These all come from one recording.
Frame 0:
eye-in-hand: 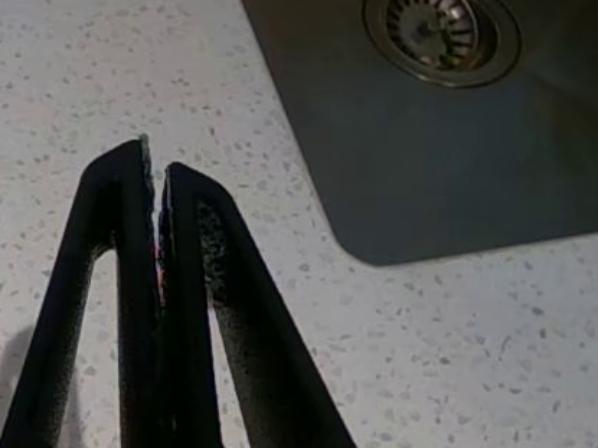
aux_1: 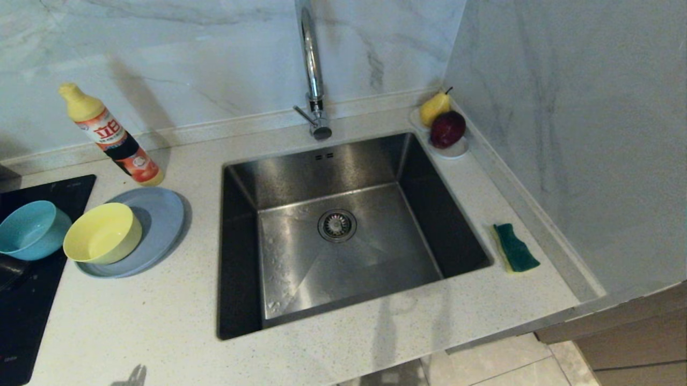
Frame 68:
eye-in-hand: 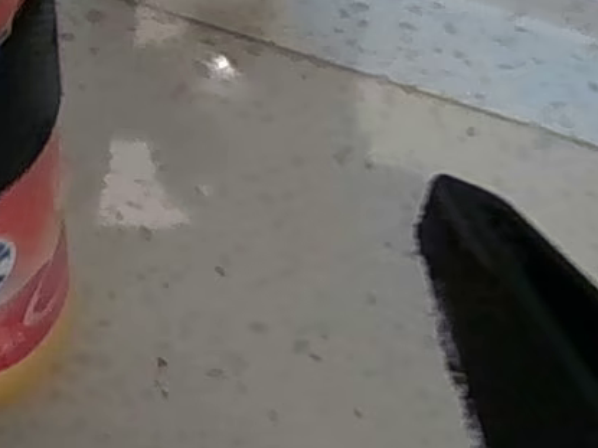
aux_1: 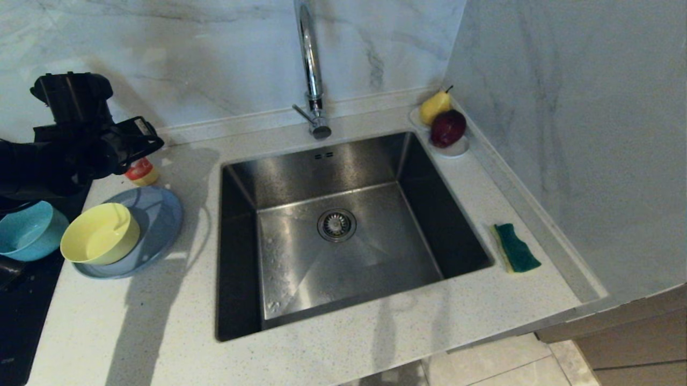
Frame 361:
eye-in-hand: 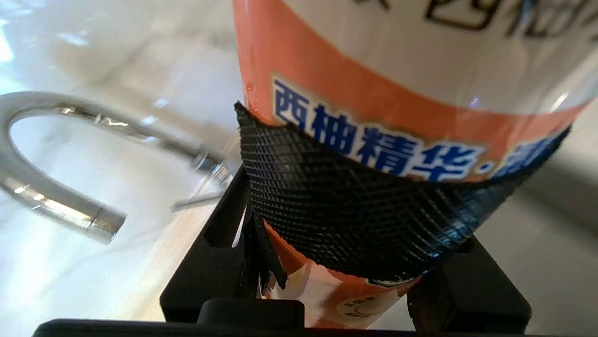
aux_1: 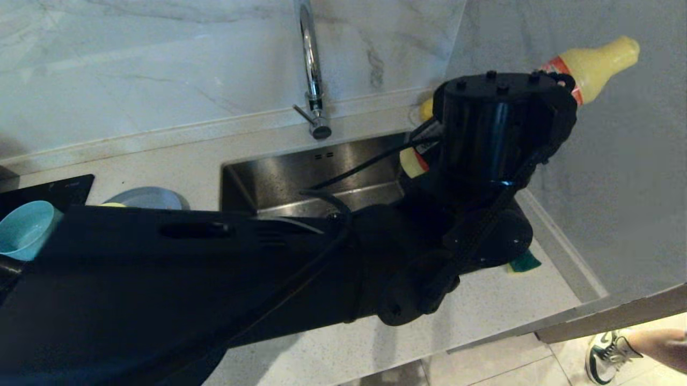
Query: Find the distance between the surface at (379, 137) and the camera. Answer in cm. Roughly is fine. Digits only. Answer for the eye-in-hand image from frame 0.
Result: 66
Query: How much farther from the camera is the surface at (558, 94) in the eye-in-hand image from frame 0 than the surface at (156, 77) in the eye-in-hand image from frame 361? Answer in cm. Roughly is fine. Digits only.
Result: 30
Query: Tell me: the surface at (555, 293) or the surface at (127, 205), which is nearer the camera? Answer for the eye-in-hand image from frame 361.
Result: surface at (555, 293)
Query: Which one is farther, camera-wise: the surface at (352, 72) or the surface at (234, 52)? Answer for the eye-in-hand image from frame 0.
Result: surface at (352, 72)
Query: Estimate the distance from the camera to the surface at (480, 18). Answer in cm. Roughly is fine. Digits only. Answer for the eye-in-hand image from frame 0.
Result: 74
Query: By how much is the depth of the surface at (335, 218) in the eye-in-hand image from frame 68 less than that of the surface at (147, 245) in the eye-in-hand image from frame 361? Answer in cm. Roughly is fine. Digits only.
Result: 30
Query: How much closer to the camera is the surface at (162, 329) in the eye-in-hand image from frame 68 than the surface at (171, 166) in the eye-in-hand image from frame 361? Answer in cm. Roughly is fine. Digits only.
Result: 26
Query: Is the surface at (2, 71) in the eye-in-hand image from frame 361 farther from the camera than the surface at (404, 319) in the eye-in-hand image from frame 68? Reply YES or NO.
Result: YES
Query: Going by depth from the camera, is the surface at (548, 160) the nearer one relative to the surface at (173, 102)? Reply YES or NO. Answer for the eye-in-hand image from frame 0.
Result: NO
